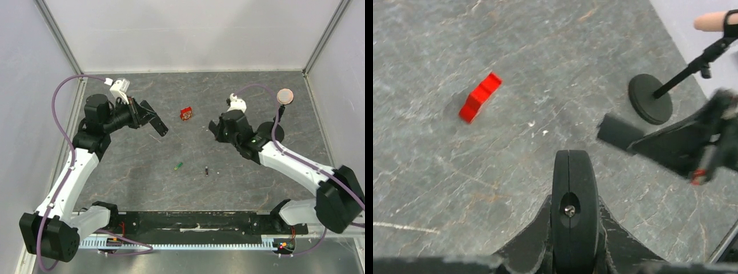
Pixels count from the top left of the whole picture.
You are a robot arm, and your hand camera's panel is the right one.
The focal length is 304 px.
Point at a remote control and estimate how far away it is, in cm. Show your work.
Pixel: (573, 173)
Opposite edges: (550, 216), (599, 216)
Size in the image = 599 - 550 = 49 px
True size ≈ 1.4 cm
Distance = focal length * true size / size in the image = 304 * 1.4 / 49 = 8.7 cm
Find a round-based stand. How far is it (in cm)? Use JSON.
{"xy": [650, 100], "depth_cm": 62.2}
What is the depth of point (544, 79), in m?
0.508
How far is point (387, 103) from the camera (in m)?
0.363
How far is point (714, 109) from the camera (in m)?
0.307
